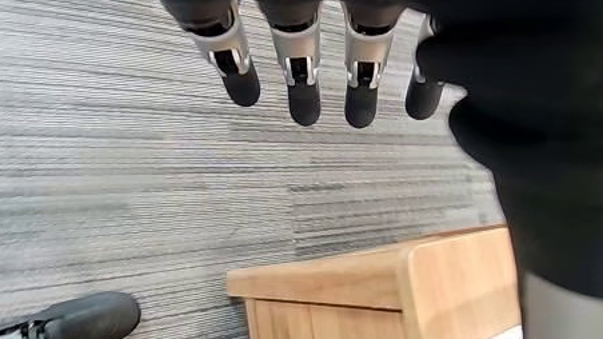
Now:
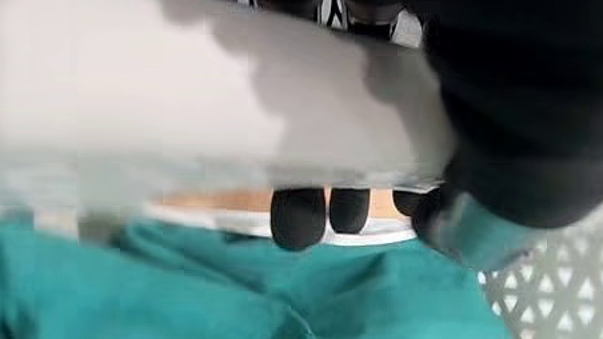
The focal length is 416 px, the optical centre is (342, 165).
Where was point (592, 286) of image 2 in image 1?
out of view
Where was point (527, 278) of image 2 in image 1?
out of view
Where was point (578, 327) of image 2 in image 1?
out of view
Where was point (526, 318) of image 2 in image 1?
out of view
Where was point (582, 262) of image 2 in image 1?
out of view
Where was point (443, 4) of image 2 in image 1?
on the gripper
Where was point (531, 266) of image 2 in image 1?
out of view
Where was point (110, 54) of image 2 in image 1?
out of view
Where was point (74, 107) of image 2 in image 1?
out of view
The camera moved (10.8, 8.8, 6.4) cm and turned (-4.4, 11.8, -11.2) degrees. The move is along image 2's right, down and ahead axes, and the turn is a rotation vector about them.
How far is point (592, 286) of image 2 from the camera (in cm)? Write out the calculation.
In image 1: out of view, so can't triangulate
Depth ≈ 17.8 cm
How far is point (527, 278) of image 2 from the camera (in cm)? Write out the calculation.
In image 1: out of view, so can't triangulate
Depth ≈ 19.7 cm
